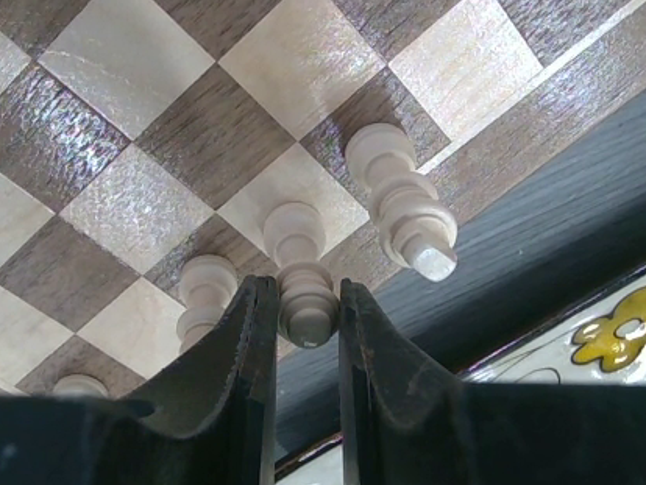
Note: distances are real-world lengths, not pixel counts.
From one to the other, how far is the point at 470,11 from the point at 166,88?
7.8cm

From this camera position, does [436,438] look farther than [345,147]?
No

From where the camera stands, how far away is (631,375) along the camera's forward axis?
0.249 m

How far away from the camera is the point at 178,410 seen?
72 mm

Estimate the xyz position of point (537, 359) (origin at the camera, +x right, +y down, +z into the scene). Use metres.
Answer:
(0.080, 0.044, 0.231)

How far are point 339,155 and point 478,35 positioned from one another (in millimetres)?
47

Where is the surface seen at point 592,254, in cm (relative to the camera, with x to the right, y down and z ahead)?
(10.0, 0.5, 22.7)

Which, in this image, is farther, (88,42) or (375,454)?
(88,42)

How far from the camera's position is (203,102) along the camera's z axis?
0.503 feet

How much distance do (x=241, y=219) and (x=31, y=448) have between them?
142 mm

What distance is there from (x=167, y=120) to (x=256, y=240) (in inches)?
1.70

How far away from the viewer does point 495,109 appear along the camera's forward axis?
6.47 inches

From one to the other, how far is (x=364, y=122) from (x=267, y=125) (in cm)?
2.6

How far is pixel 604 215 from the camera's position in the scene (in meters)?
0.218

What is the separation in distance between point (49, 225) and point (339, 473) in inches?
5.99

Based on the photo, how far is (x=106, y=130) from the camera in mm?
154

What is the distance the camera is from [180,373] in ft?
0.287

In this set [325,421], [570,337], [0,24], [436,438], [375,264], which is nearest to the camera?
[436,438]

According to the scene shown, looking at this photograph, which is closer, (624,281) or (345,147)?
(345,147)

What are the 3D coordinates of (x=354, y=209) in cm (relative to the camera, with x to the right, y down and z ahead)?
(0.9, -1.0, 17.6)

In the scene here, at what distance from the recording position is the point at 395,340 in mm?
102

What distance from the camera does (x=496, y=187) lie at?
17.8cm

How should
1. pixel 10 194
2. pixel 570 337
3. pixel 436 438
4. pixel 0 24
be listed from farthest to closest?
pixel 570 337 → pixel 10 194 → pixel 0 24 → pixel 436 438
